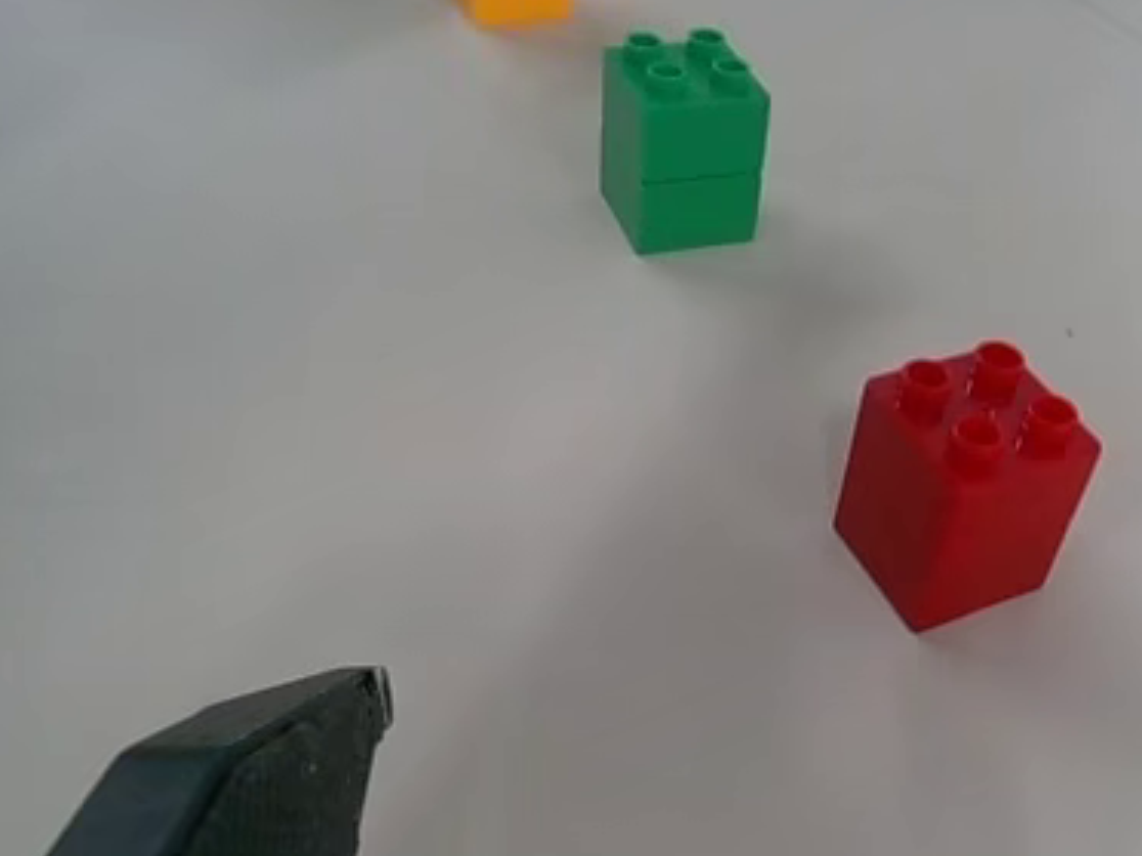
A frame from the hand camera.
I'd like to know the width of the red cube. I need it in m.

0.048 m

